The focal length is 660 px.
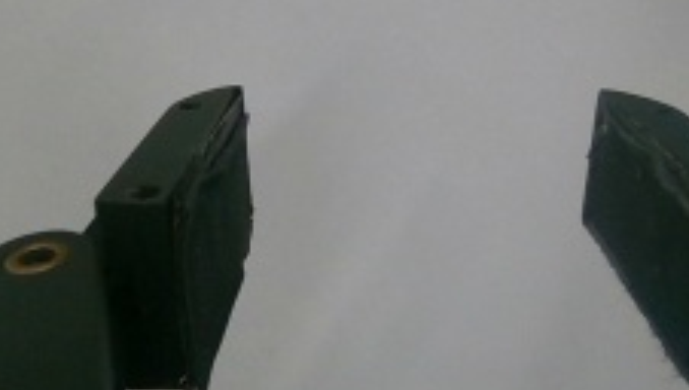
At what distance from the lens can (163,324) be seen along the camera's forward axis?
0.080 m

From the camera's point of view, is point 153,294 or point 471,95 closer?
point 153,294

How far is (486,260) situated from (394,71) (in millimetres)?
70

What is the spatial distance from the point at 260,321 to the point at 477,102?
10.1cm

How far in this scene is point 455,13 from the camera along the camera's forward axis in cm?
23.4

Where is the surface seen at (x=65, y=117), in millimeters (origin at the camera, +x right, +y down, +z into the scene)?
(-84, -24, 202)

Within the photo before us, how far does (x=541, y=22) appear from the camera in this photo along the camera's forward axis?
0.780 feet

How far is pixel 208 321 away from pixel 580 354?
144mm

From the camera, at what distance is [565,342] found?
197 mm

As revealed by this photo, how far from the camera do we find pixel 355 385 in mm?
186

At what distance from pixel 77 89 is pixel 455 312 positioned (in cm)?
13.3

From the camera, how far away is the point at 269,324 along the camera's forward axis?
18.9 cm

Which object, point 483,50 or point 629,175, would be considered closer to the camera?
point 629,175

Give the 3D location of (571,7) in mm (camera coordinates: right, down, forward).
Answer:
(86, -71, 242)

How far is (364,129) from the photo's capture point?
213 mm

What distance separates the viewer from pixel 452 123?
218 mm

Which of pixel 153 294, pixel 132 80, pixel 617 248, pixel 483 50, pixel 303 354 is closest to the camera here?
pixel 153 294

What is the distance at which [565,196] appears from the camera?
0.214m

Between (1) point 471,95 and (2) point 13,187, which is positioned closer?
(2) point 13,187

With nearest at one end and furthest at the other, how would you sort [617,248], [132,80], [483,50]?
[617,248], [132,80], [483,50]

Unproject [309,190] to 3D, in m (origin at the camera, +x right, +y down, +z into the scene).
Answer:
(-0.010, -0.002, 0.204)

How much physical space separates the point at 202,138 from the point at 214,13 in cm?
14.4

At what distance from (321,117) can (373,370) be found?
80 mm
